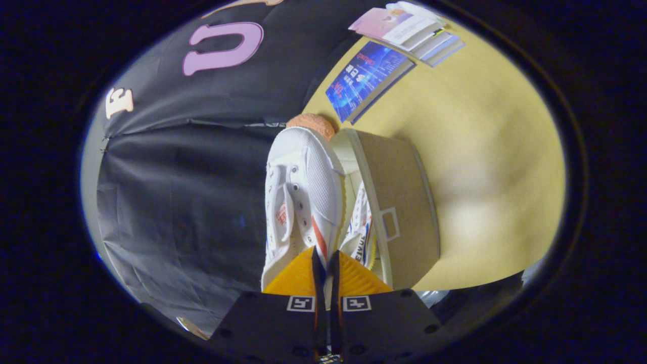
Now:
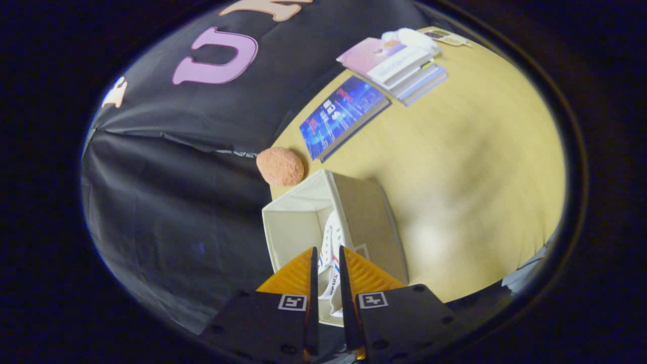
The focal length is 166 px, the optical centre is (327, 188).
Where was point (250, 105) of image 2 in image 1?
[273, 78]
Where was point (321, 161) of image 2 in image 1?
[351, 122]
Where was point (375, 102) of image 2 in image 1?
[398, 64]
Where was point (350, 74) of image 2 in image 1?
[366, 40]
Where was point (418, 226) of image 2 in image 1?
[452, 192]
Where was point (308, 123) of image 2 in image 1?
[333, 88]
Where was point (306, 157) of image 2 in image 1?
[336, 121]
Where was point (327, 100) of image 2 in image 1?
[349, 65]
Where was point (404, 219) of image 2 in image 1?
[437, 182]
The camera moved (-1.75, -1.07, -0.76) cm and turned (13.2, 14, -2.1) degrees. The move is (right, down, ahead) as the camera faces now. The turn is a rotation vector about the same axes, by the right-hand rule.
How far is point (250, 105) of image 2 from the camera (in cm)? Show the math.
Same point in image 1: (273, 78)
Lens distortion: too large to triangulate
Depth by eye ≈ 58.2 cm
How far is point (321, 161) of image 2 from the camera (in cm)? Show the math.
Same point in image 1: (351, 122)
Lens distortion: too large to triangulate
Depth by eye ≈ 49.1 cm
